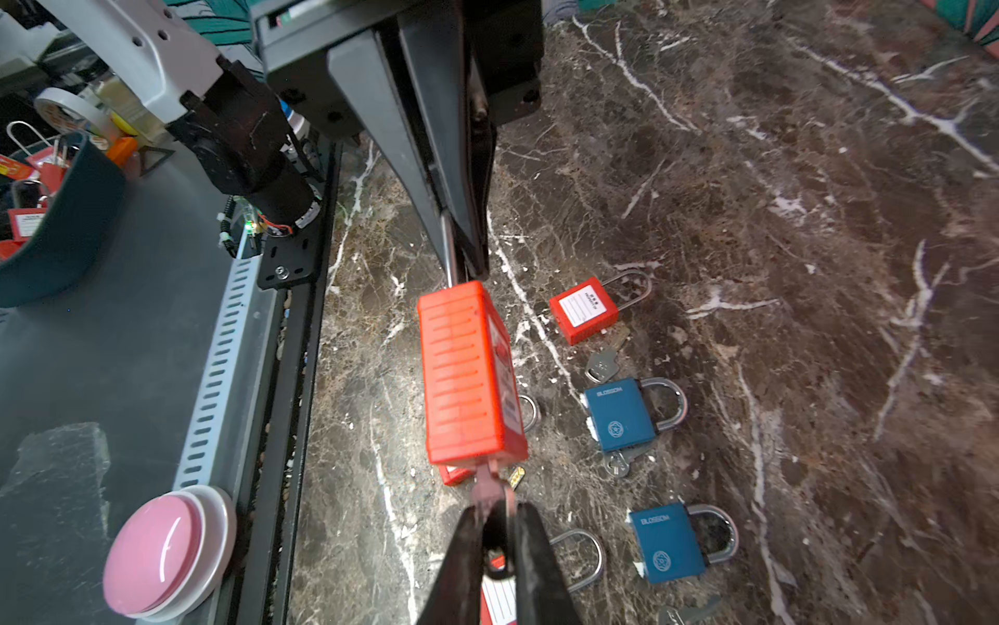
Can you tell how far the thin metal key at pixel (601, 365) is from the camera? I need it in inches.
11.4 inches

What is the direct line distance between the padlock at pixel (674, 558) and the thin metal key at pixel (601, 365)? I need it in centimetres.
12.8 centimetres

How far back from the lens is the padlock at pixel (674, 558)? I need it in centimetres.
21.8 centimetres

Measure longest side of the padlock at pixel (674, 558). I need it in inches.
2.5 inches

